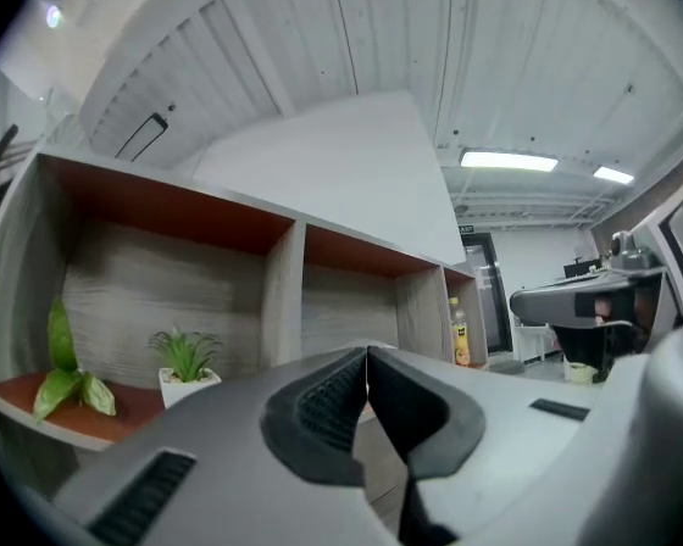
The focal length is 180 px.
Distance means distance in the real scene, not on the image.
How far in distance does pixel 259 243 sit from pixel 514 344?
395.2 centimetres

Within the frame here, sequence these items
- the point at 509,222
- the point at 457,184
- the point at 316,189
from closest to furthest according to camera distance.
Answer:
the point at 316,189 → the point at 457,184 → the point at 509,222

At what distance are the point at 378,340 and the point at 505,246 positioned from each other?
393.1cm

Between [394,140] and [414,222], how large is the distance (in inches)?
22.91

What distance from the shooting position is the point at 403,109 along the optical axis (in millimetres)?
967

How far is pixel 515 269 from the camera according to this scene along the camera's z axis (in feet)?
8.50

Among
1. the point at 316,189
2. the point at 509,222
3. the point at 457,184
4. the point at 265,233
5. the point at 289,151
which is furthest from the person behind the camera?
the point at 509,222

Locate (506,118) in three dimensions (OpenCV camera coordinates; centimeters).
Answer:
(163.2, -155.0, 104.5)

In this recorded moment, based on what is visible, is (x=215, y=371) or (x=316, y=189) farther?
(x=316, y=189)

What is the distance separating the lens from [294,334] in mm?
161

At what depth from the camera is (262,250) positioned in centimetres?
26.8

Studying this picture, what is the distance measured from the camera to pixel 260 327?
0.873ft

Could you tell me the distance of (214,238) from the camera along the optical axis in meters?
0.23

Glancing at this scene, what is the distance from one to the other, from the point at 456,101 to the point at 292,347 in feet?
6.97

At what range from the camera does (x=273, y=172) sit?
1.06 meters

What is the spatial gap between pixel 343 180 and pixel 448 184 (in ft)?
6.42

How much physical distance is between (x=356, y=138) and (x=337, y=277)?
3.408 ft

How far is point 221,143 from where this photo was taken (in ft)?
4.72

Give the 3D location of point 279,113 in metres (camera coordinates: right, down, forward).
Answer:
(-0.599, -1.426, 1.310)

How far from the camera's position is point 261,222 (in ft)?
0.62

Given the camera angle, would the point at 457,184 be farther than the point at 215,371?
Yes

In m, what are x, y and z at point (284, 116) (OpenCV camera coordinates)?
(-0.509, -1.294, 1.221)
